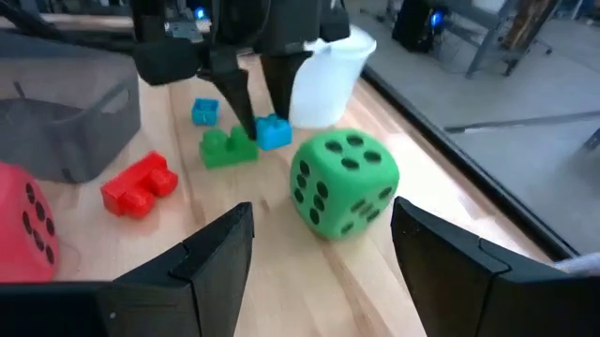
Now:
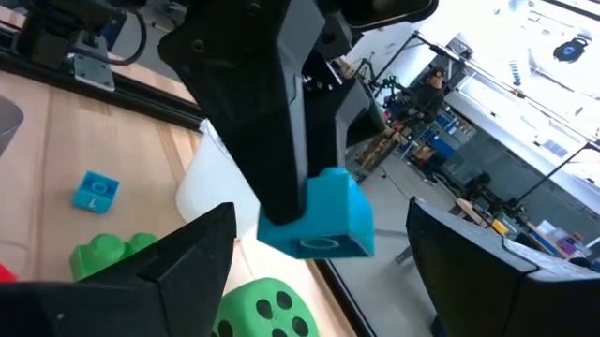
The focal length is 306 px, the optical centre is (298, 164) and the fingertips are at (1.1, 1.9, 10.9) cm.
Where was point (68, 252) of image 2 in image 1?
[197, 149]
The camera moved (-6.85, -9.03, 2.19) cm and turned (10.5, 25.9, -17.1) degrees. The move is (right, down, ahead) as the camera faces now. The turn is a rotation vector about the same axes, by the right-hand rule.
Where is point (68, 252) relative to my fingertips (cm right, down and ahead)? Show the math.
Match in image 1: (197, 149)
Lens distortion: small
With the camera's turn undone = (197, 149) rotated by (-10.5, -25.9, 17.1) degrees = (7, 146)
Parallax in y = 146 - 252 = -106 px
Pixels from centre = 146 - 164 = -18 px
Depth = (focal length · move down - pixels from centre · move ahead) / parallax = (306 · (-9.03) - (-18) · 2.19) / (-106) = (-2763.18 - (-39.42)) / (-106) = -2723.76 / (-106) = 25.7 cm
Right of the camera ≈ -19.6 cm
Down from the camera ≈ 7.5 cm
Offset = (right, down, depth) - fingertips = (-19.6, 7.5, 25.7) - (1.1, 1.9, 10.9) = (-20.7, 5.6, 14.8) cm
Between the fingers? no
